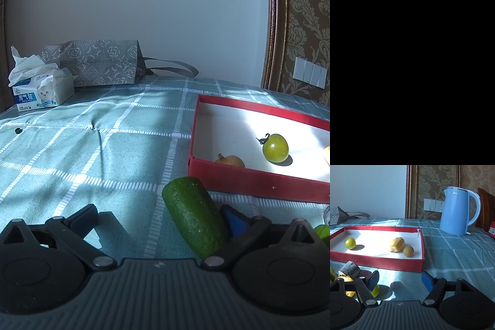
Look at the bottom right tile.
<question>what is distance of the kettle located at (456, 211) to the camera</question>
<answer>0.389 m</answer>
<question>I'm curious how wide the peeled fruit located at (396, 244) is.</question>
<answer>0.046 m</answer>
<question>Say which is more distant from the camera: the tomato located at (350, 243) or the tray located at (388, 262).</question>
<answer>The tomato</answer>
